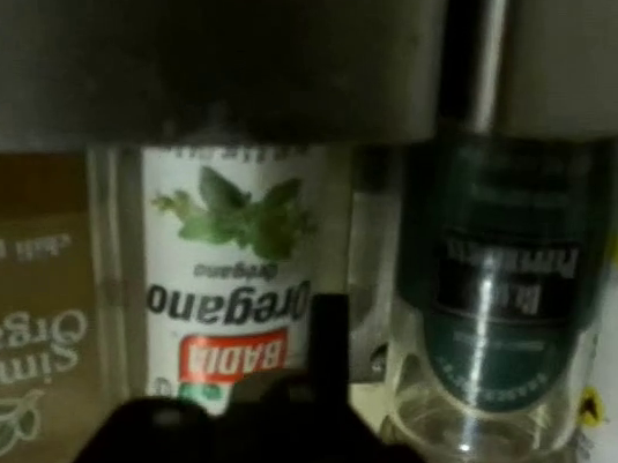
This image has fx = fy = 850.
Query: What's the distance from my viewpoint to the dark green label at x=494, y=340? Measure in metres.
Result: I'd estimate 0.164 m.
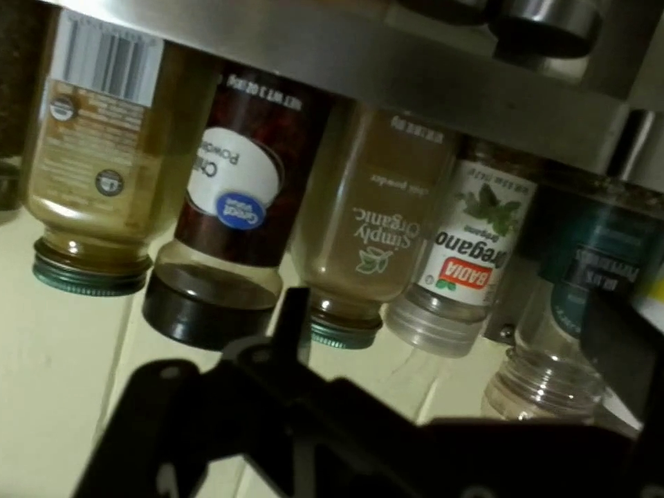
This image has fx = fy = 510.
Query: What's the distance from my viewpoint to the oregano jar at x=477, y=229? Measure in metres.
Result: I'd estimate 0.209 m.
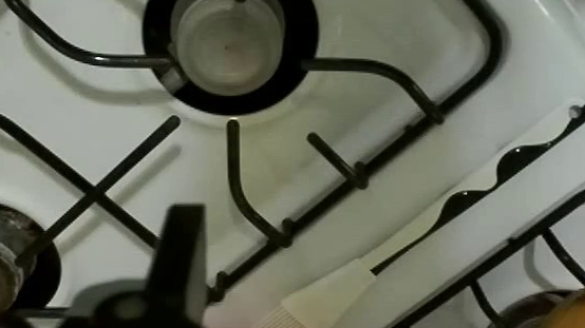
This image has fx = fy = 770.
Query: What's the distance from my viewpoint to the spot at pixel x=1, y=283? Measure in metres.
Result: I'd estimate 0.488 m.
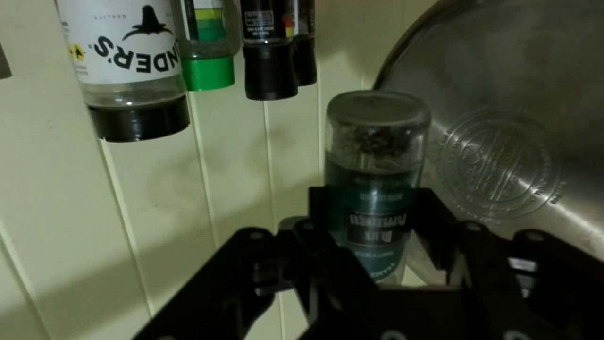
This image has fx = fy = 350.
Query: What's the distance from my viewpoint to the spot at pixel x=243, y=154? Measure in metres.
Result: I'd estimate 0.383 m.
